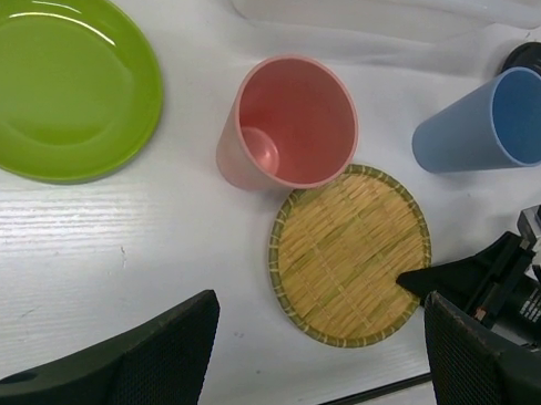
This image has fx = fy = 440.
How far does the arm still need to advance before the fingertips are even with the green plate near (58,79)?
approx. 22.5cm

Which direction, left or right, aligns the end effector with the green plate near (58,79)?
left

